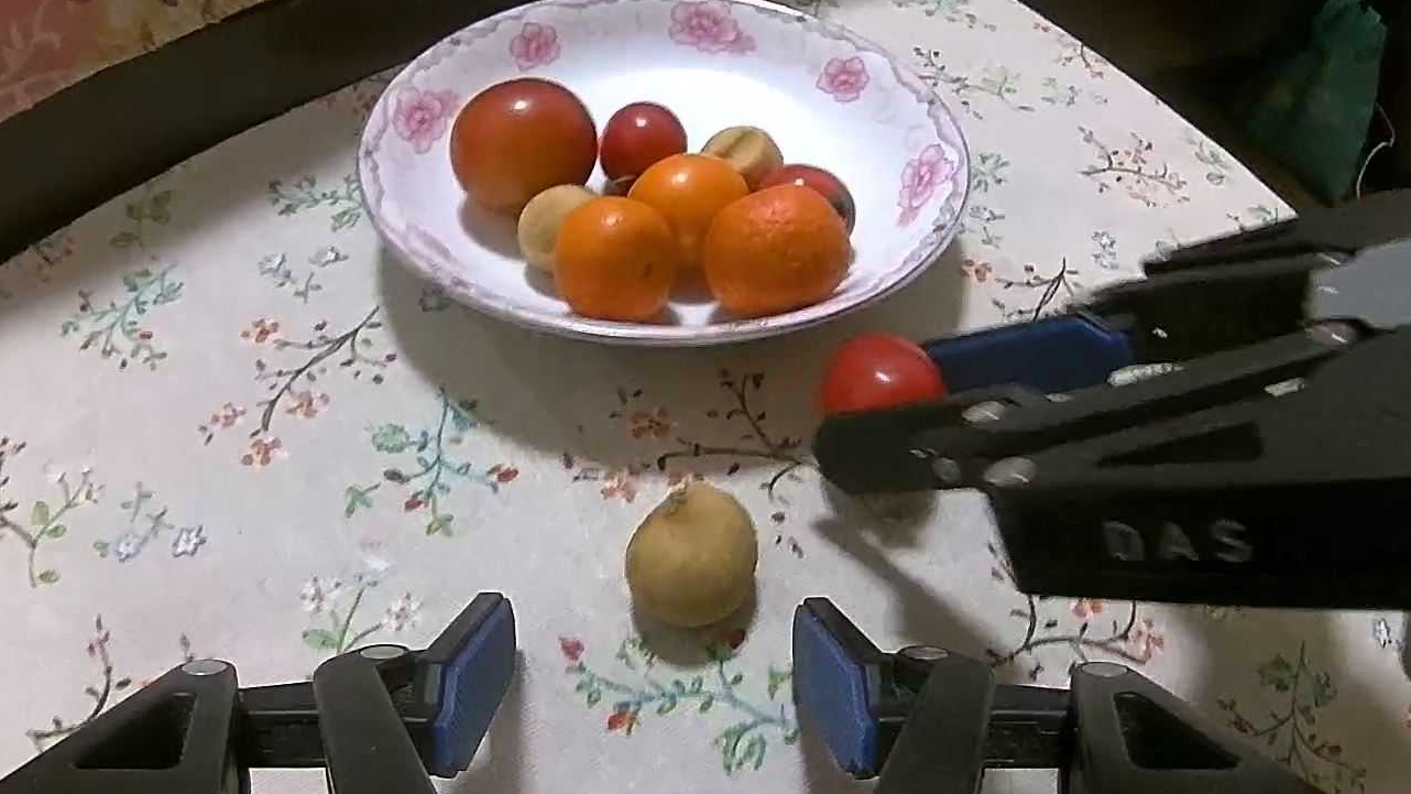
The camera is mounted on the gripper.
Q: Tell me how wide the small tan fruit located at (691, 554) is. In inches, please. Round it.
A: roughly 1 in
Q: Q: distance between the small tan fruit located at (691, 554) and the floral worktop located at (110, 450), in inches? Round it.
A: roughly 7 in
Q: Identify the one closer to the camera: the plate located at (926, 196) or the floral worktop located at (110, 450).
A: the floral worktop
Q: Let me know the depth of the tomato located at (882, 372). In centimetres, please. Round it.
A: roughly 18 cm
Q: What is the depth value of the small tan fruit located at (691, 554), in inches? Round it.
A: roughly 6 in
